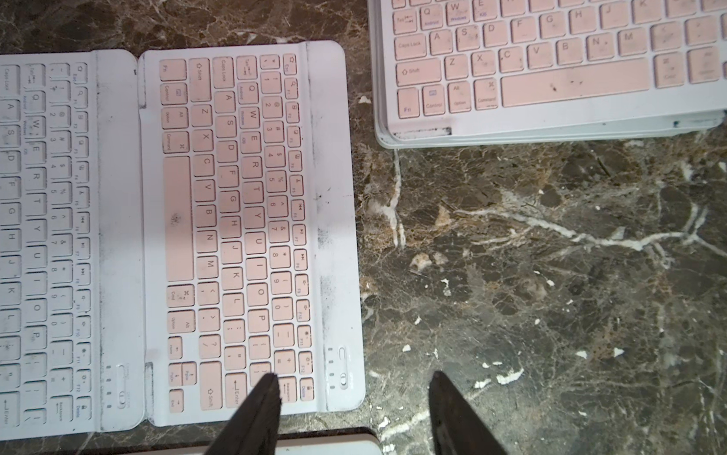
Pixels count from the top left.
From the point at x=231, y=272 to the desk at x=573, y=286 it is two hundred fifty-three millimetres.
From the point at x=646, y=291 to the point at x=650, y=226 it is forty-seven millimetres.
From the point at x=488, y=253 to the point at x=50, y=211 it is three hundred eleven millimetres.
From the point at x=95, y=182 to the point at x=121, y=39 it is one hundred one millimetres.
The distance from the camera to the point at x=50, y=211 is one hundred ninety-two millimetres.
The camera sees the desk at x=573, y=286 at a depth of two hundred twenty-eight millimetres.
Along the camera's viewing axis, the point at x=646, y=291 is two hundred thirty-three millimetres out.
